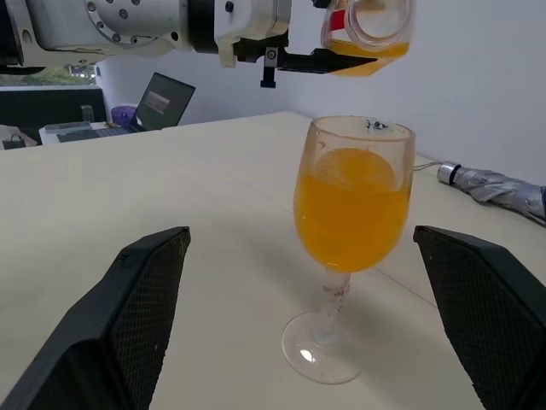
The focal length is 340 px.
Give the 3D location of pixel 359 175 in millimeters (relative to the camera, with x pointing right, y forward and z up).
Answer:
(49, 177, 16)

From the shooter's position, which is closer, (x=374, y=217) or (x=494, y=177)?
(x=374, y=217)

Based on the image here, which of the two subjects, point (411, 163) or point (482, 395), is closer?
point (482, 395)

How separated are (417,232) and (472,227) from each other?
0.41 metres

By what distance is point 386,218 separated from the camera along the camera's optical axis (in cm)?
18.5

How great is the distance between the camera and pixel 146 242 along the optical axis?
0.08m

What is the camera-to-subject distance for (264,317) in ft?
0.94

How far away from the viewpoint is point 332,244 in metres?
0.19

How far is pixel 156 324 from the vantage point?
75 millimetres

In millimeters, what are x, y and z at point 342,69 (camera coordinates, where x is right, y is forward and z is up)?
(55, 244, 99)

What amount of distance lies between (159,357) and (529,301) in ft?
0.25

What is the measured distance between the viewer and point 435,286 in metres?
0.09

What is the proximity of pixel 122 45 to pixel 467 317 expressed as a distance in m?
0.27

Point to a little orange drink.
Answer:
(368,53)

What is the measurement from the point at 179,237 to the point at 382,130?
0.14 m

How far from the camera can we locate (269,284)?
32.3 cm

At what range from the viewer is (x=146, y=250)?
0.08 meters

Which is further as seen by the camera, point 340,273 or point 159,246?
point 340,273
